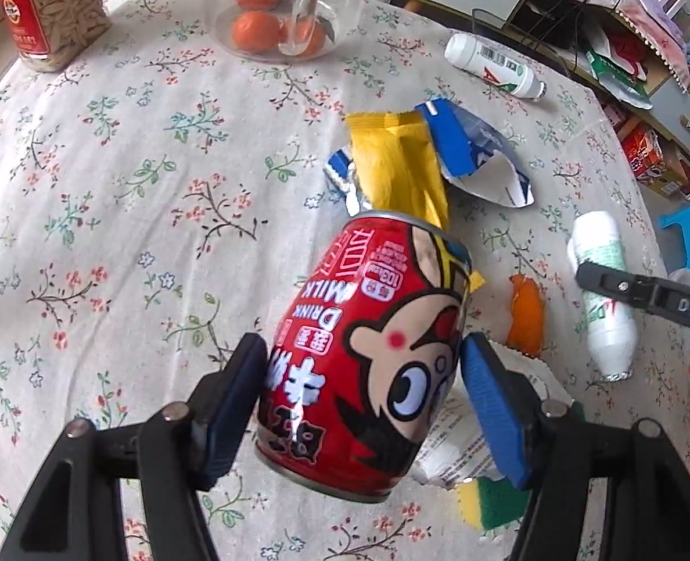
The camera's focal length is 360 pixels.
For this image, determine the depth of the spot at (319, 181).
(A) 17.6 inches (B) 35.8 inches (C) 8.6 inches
(C)
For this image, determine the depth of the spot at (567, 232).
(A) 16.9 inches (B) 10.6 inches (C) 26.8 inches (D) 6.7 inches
(B)
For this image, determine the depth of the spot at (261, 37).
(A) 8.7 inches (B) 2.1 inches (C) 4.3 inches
(A)
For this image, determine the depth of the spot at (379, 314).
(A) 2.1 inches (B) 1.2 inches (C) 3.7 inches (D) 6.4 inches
(C)
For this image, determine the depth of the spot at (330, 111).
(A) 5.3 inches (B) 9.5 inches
(B)
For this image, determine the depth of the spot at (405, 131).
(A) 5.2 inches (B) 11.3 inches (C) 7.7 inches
(C)
